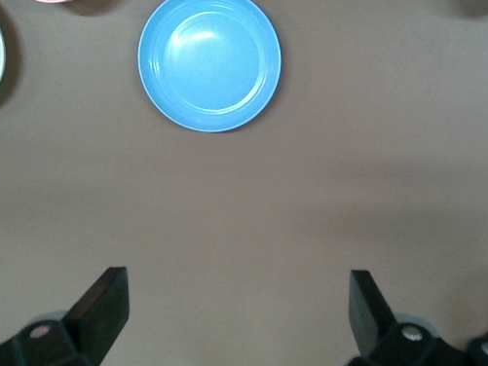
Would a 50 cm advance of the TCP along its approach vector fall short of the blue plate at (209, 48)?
no

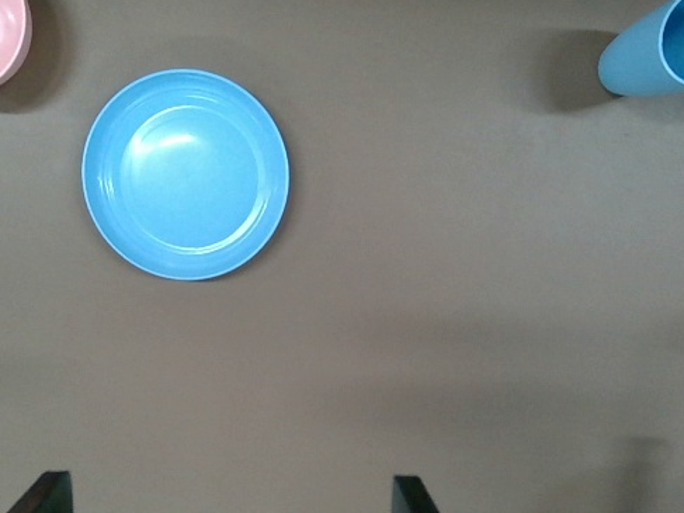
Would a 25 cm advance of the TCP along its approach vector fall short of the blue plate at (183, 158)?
yes

